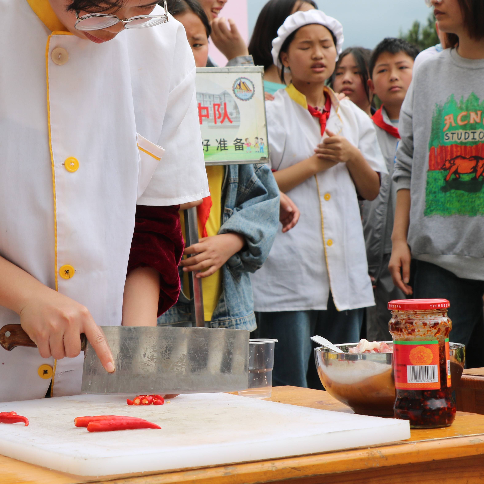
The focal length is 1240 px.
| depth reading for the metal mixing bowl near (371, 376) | 1.49 m |
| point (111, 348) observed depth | 1.52 m |
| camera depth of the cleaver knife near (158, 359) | 1.53 m |
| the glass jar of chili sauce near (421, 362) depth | 1.42 m |
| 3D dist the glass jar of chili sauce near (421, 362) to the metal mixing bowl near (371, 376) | 0.09 m |
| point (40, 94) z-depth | 1.62 m |
